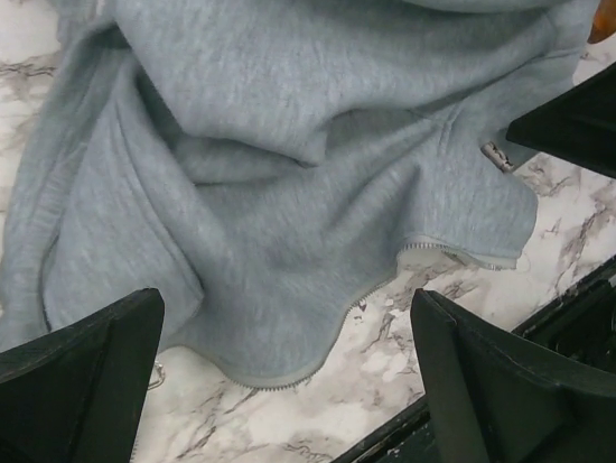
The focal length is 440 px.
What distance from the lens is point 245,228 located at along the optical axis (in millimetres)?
276

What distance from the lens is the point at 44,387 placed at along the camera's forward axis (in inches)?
3.19

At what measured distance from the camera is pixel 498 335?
0.100 m

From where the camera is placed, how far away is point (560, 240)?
0.433 meters

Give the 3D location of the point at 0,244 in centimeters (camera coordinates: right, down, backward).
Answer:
(-18.4, 0.8, -25.8)

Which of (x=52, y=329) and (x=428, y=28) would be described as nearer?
(x=52, y=329)

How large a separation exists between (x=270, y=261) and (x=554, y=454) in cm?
22.8

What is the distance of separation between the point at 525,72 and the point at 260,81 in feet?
0.793

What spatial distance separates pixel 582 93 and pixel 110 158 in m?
0.258

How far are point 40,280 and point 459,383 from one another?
212 millimetres

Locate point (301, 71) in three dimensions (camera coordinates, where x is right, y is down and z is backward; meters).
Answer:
(-0.003, -0.074, -0.205)

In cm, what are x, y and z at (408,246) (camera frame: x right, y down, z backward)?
(5.9, 0.9, -26.1)

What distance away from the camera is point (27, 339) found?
22.2 centimetres

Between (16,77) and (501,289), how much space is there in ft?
1.336

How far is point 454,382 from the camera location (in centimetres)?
11.0

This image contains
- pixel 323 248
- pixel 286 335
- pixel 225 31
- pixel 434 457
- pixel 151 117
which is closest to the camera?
pixel 225 31

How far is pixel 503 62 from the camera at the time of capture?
29.2cm

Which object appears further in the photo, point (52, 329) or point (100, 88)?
point (100, 88)

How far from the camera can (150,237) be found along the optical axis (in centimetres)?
21.1

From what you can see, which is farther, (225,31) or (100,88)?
(100,88)

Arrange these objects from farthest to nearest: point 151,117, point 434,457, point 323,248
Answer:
1. point 434,457
2. point 323,248
3. point 151,117

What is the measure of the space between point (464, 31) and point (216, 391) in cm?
28.2

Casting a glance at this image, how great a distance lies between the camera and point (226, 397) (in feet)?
0.983
